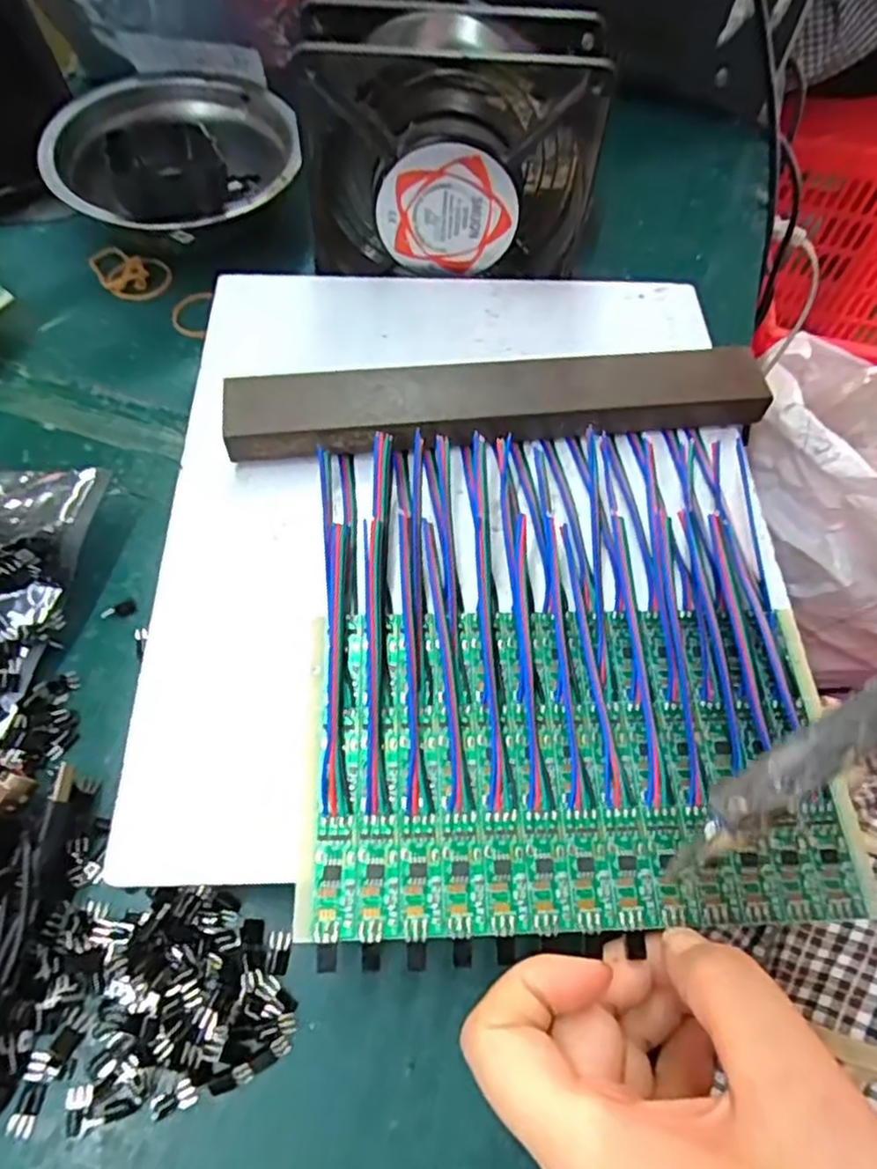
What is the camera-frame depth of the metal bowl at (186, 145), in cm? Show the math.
Edges: (37, 154), (302, 156)
Real span across the view ~ 13.7 cm
Apparent span = sqrt((302 - 37)**2 + (156 - 154)**2) = 265 px
Focal length ~ 690 px
Depth = focal length * real span / apparent span = 690 * 13.7 / 265 = 35.7 cm
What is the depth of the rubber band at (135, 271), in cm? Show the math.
Edges: (88, 261), (171, 284)
Real span across the view ~ 4.4 cm
Apparent span = sqrt((171 - 88)**2 + (284 - 261)**2) = 86 px
Depth = focal length * real span / apparent span = 690 * 4.4 / 86 = 35.3 cm
